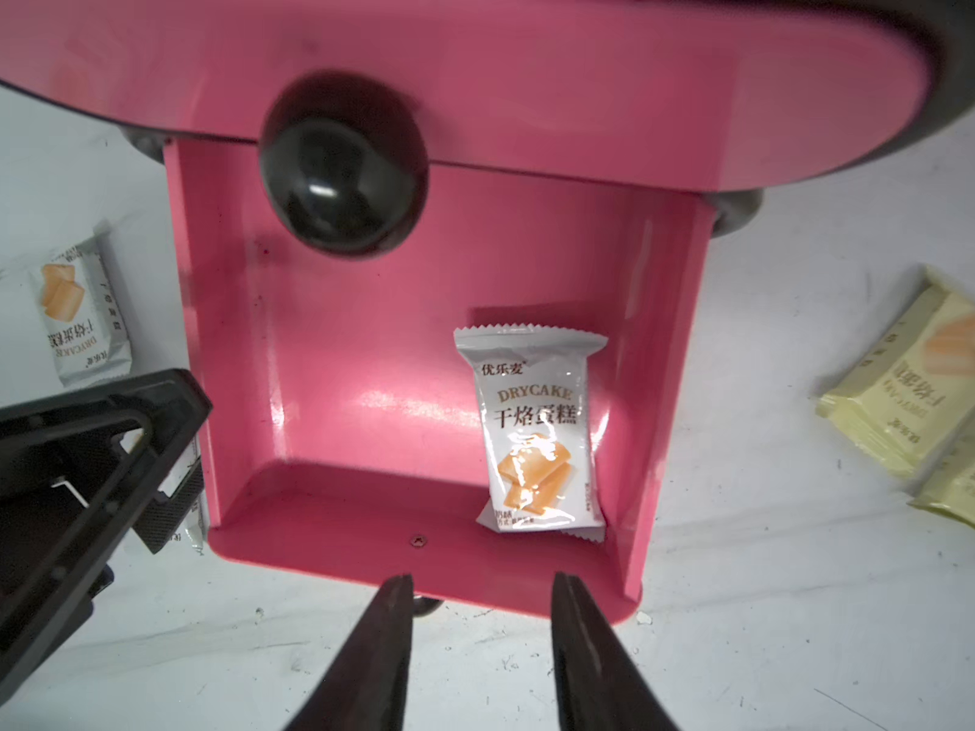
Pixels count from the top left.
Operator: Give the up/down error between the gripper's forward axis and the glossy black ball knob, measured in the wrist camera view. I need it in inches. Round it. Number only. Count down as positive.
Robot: -3
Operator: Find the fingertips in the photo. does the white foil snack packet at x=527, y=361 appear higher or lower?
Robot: higher
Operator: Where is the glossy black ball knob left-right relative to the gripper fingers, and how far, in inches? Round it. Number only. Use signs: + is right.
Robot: -1
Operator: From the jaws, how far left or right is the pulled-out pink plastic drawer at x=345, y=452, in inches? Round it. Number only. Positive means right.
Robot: -3
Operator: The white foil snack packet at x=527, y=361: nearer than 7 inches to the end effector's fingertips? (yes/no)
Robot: yes
